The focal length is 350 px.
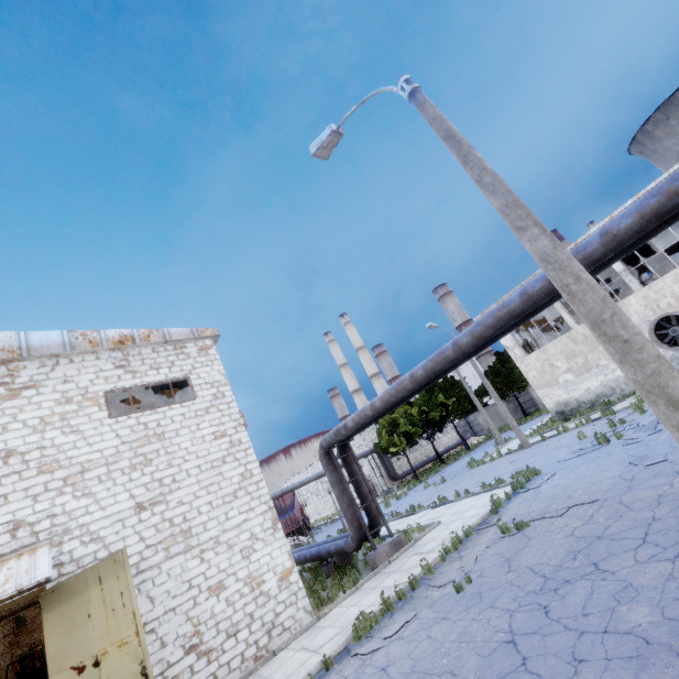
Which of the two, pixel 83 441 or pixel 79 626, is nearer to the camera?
pixel 79 626

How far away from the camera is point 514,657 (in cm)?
530

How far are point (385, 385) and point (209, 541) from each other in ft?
190

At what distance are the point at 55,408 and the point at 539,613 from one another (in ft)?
44.7

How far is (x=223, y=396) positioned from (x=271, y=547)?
5746 mm

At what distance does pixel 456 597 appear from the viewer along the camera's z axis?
809cm

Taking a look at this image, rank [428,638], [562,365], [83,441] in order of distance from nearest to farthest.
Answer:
[428,638]
[83,441]
[562,365]

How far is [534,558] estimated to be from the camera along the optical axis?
803 cm

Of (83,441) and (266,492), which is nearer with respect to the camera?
(83,441)

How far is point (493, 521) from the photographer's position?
1204 centimetres

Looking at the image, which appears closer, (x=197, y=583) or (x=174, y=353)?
(x=197, y=583)

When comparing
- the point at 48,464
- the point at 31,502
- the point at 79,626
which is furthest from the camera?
the point at 48,464

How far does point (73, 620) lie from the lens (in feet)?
27.3

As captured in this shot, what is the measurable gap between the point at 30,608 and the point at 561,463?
63.1 m

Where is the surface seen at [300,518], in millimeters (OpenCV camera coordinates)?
(-4423, 20612, 40208)

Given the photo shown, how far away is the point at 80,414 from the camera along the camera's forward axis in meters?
11.3

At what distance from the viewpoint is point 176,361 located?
45.7ft

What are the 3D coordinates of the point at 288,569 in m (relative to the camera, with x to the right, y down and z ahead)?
(-1.72, 7.83, 11.90)

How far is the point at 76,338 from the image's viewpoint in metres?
12.2

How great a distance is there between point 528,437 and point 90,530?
91.2 feet

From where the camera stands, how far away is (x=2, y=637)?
41675 mm

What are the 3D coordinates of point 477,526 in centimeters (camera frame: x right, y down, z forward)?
(487, 664, 1244)

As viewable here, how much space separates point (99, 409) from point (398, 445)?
1198 inches
